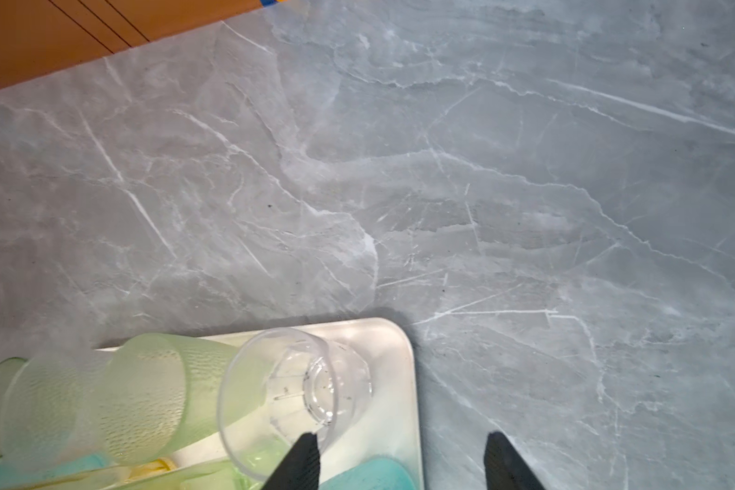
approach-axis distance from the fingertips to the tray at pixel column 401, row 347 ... 15.0 centimeters
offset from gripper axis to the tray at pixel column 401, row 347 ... 0.2 centimeters left and 8.9 centimeters down
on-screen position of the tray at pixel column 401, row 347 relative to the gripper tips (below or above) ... above
